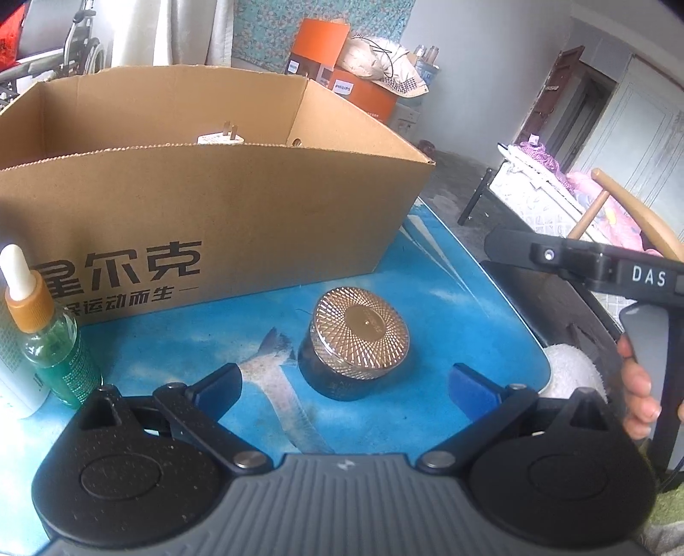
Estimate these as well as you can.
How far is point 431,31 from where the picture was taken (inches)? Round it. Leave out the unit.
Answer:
69
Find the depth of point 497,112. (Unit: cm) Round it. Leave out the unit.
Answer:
265
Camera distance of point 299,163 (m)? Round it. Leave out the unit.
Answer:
0.15
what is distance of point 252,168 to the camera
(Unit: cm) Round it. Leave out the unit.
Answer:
14
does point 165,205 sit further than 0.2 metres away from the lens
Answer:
No
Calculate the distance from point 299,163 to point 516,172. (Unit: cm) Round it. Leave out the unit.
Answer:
154
